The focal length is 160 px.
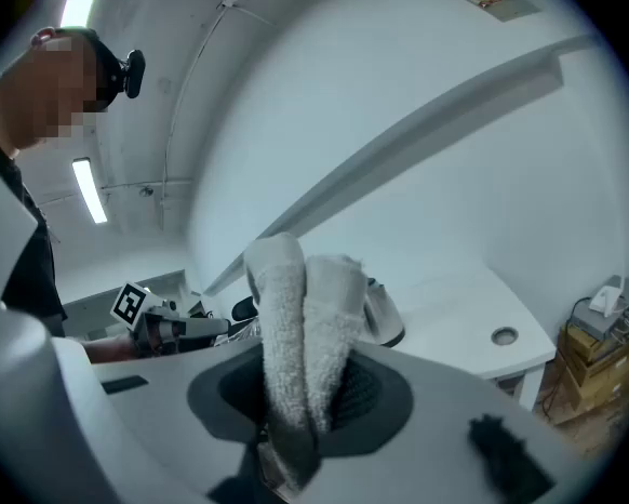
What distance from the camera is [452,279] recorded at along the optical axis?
1.972 feet

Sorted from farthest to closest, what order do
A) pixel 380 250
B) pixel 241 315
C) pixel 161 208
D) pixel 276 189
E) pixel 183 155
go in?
1. pixel 161 208
2. pixel 183 155
3. pixel 241 315
4. pixel 276 189
5. pixel 380 250

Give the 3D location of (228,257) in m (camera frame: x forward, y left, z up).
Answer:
(1.649, 0.939, -0.066)

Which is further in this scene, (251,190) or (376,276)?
(251,190)

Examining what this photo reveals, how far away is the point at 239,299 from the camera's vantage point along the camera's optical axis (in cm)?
212.7

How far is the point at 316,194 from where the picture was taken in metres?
0.926

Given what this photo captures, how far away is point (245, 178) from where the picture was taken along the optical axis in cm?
116.8

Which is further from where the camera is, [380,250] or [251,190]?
[251,190]

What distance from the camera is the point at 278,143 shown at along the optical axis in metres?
0.890

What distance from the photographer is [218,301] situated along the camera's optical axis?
2782 mm

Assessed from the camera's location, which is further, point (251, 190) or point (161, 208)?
point (161, 208)

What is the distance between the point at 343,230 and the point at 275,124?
2.645 feet

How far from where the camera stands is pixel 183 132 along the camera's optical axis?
1290 millimetres

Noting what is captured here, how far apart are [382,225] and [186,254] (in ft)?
12.281

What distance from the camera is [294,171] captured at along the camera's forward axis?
86.9 cm

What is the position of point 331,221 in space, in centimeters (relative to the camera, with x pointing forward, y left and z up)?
(98.1, -10.3, 18.7)

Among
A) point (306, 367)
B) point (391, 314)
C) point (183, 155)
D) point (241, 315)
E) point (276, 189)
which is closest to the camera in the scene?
point (306, 367)

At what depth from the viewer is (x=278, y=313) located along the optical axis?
71mm

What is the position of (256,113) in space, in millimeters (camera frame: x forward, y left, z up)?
(937, 408, 1022)

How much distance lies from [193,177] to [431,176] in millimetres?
2808

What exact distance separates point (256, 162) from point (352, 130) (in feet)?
2.413

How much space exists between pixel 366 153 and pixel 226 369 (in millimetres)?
856
